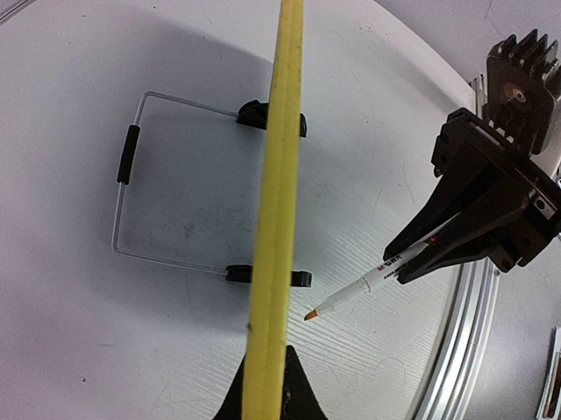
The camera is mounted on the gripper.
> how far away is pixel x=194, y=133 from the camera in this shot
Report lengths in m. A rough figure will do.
0.28 m
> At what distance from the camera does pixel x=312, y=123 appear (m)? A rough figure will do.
0.33 m
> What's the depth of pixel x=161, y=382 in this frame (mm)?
201 mm
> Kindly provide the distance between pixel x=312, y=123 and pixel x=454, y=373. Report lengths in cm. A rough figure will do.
36 cm
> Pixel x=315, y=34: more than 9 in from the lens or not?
Yes
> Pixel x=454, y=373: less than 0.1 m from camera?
No
